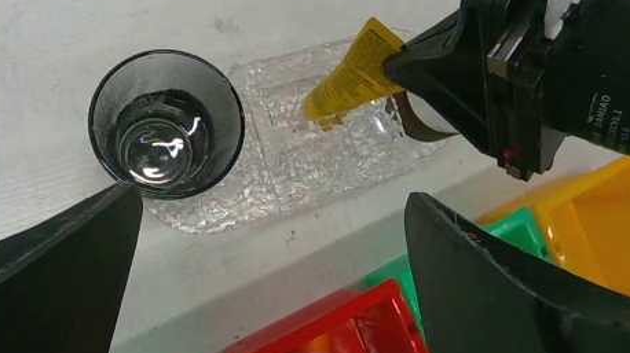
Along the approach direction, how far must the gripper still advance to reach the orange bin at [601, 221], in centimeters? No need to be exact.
17
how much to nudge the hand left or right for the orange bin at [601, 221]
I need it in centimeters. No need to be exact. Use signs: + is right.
+28
